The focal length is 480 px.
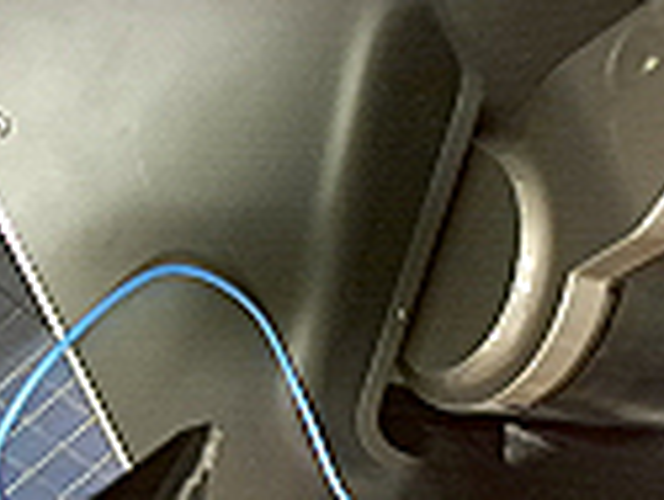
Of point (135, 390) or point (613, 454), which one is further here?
point (613, 454)

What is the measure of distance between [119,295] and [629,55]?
0.196 m

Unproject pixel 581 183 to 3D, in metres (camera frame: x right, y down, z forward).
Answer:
(0.085, -0.023, 0.174)

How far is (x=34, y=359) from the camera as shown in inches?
19.40

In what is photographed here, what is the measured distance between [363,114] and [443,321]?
0.102 metres

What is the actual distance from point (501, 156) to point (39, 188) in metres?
0.187

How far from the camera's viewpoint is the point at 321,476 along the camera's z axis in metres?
0.253

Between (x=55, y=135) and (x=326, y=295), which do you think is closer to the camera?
(x=55, y=135)

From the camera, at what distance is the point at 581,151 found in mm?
176

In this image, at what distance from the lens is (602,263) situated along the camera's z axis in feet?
0.547

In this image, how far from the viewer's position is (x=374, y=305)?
0.748ft

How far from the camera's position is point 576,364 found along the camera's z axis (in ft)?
0.589

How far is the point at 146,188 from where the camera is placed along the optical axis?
0.659 feet

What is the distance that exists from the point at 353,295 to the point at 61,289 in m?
0.132

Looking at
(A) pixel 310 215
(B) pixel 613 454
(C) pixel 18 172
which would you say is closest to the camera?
(C) pixel 18 172

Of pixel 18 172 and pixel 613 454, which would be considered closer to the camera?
pixel 18 172

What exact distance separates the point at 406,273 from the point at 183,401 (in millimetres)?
120

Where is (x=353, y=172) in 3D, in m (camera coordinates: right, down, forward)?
(0.010, -0.037, 0.232)

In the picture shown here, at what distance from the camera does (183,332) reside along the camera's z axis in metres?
0.215

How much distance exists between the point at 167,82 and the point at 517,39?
0.663 ft

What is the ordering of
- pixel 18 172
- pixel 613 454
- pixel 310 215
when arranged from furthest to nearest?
pixel 613 454
pixel 310 215
pixel 18 172

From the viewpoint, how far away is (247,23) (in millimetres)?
205

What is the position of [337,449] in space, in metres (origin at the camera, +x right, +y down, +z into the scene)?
(0.002, 0.102, 0.243)
